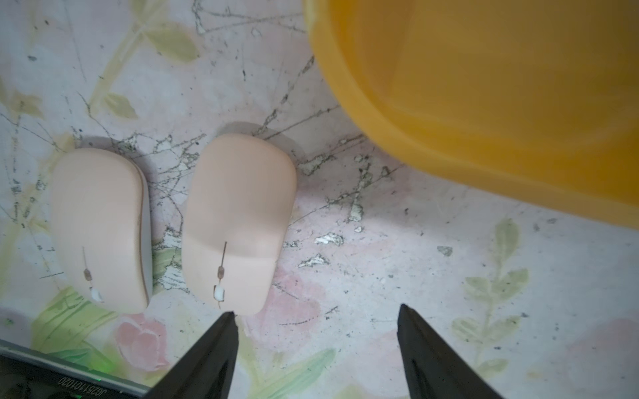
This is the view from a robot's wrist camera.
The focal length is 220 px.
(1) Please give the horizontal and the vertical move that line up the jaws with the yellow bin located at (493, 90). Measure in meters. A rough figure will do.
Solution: right 0.08 m / up 0.08 m
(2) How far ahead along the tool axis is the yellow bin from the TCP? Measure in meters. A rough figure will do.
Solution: around 0.05 m
